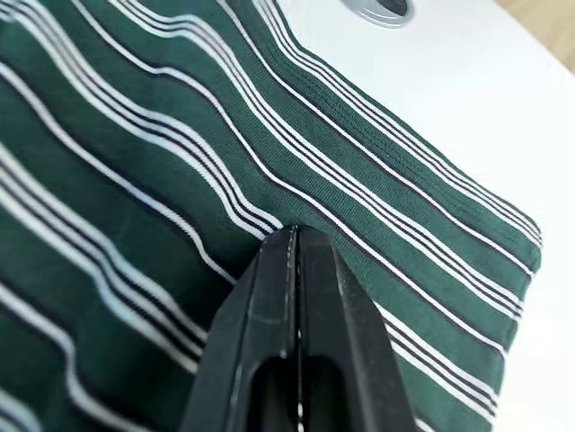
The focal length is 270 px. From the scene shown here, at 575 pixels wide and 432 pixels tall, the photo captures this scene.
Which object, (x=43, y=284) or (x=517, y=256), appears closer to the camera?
(x=43, y=284)

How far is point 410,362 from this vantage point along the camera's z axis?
0.094 metres

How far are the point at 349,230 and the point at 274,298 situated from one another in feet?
0.182

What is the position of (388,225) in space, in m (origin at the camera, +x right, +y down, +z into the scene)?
(0.041, -0.001, 0.113)

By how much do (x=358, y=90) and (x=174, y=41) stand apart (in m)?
0.080

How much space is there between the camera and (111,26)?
9.5 centimetres

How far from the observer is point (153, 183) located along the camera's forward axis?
8.5 cm

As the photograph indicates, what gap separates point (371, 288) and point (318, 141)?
6.2 centimetres

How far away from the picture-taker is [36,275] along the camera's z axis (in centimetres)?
8.7

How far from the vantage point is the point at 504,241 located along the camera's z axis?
0.411 feet

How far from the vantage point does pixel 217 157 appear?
0.096m

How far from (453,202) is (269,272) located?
10.0 cm

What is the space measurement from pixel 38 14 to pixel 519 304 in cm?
21.1

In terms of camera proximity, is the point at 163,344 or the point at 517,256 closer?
the point at 163,344

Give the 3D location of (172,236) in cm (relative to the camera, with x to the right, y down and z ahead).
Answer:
(-3.6, 0.2, 8.4)

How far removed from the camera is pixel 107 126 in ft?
0.285

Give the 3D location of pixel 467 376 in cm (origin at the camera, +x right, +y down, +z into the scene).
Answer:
(6.5, 5.4, 9.9)

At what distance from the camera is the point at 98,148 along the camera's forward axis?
0.279 feet

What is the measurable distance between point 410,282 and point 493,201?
0.064m

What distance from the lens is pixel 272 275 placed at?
0.066 meters
